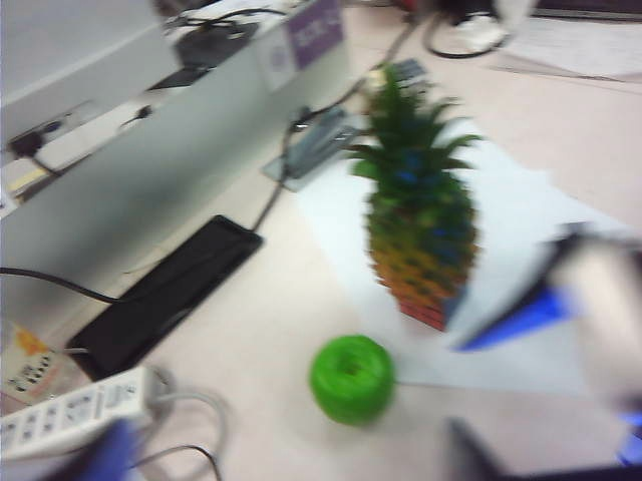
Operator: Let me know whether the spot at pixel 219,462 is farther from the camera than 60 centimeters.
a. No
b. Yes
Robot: a
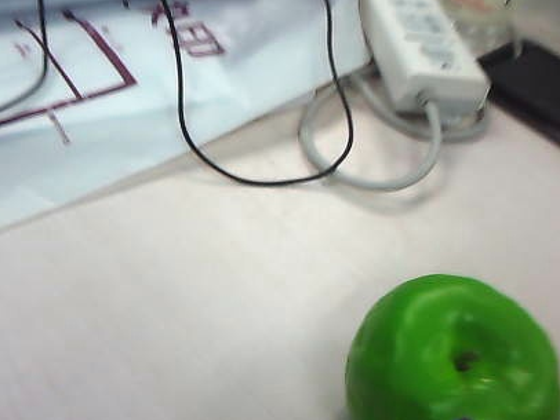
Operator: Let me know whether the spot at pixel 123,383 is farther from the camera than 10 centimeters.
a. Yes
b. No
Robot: a
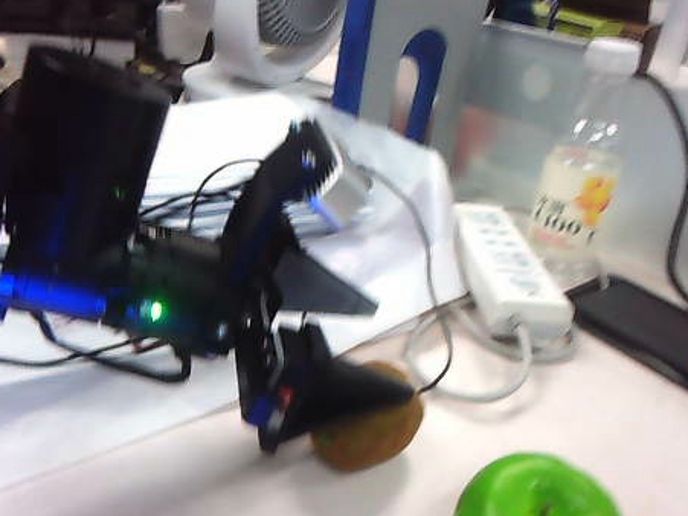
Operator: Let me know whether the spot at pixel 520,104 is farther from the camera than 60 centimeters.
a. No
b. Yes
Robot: b
